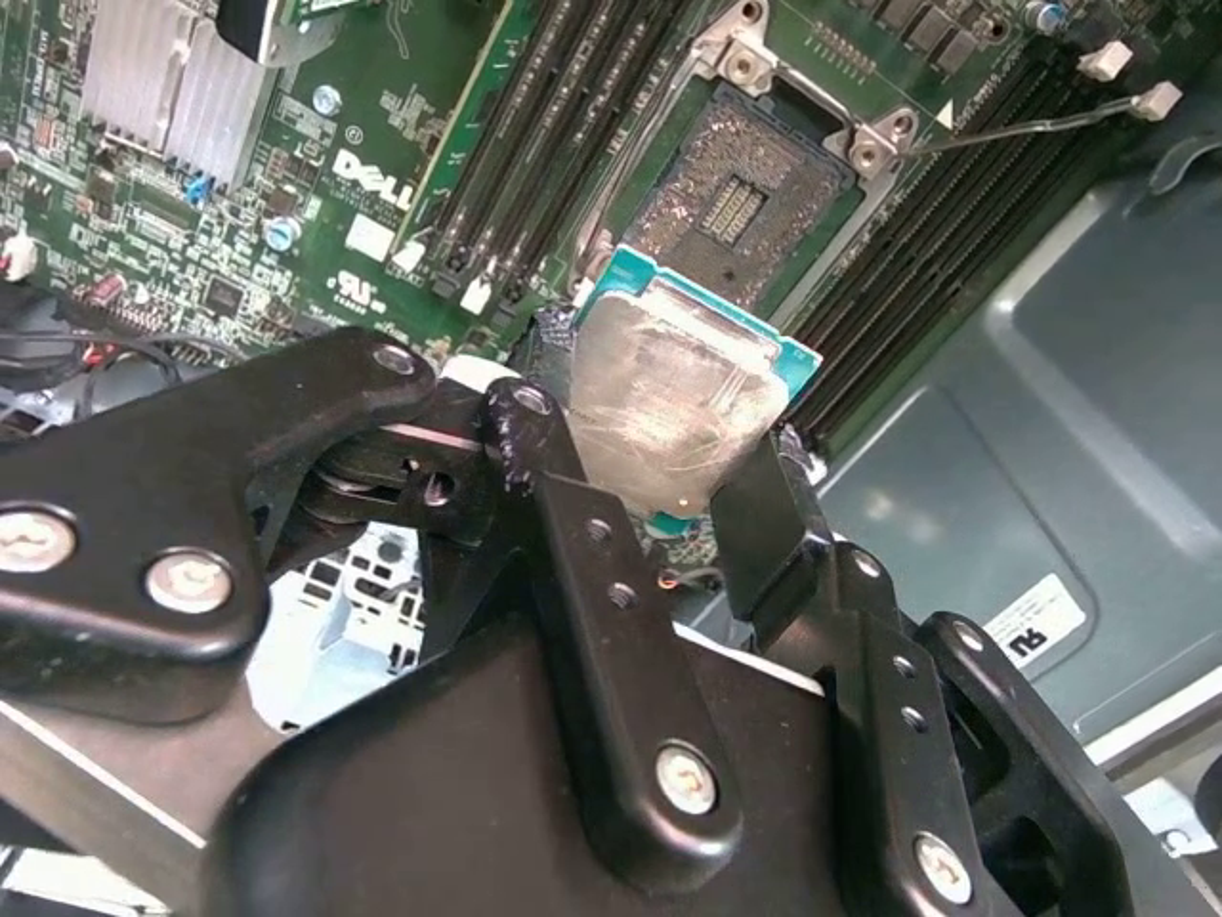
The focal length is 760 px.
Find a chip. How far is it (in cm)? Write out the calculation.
Position in the image: (678, 392)
Edge pixels: (573, 347), (747, 448)
Size in the image = √((747 - 573)² + (448 - 347)²) = 201 px
Real size ≈ 3.9 cm
Distance = focal length × real size / size in the image = 760 × 3.9 / 201 = 14.7 cm
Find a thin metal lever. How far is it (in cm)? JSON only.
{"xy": [1033, 127], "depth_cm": 21.7}
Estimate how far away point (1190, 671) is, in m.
0.145
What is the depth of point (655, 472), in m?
0.153
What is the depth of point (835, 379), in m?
0.270
